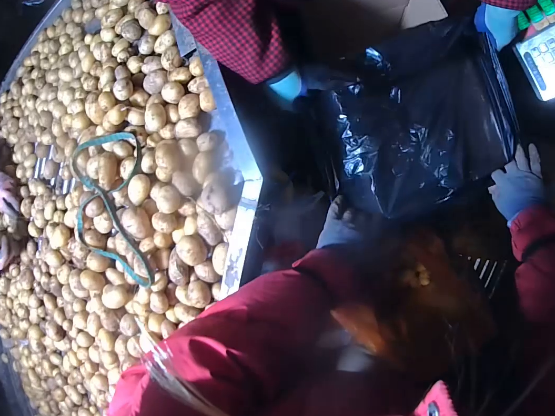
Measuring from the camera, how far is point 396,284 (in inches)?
38.43

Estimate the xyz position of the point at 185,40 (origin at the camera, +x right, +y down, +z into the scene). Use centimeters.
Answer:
(-17.1, -27.6, 48.4)

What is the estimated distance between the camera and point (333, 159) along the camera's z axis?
53.8cm

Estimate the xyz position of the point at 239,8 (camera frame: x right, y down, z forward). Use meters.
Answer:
(-0.063, -0.255, 0.364)

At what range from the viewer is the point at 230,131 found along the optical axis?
436mm

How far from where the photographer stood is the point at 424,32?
456 mm

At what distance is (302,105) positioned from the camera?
1.803 feet

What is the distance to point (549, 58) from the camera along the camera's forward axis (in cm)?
38.4

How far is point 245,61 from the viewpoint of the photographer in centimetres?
42.1

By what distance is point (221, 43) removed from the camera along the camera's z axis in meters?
0.398

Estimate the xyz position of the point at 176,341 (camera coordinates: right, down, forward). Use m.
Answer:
(-0.097, 0.121, 0.271)

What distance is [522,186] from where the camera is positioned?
0.423 m

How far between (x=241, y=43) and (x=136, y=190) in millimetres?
263
